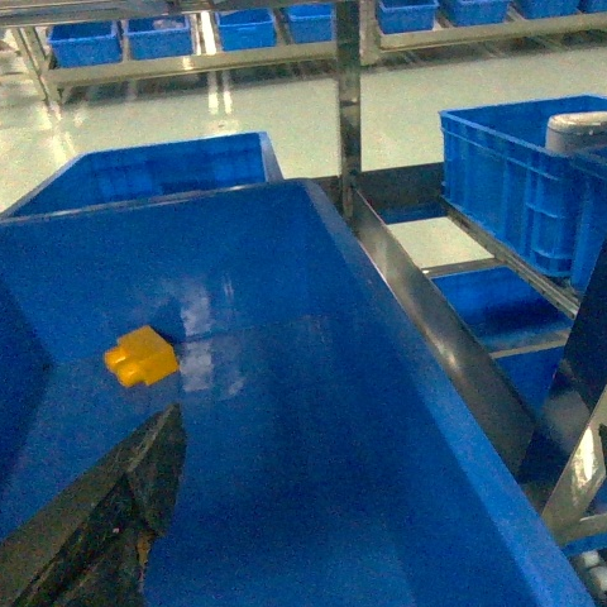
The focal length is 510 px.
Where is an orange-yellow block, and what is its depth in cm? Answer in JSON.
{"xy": [143, 357], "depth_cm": 51.8}
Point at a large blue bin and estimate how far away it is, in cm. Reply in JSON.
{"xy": [208, 163], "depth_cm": 91.3}
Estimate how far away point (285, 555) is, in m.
0.367
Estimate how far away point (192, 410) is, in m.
0.495
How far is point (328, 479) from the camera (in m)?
0.419
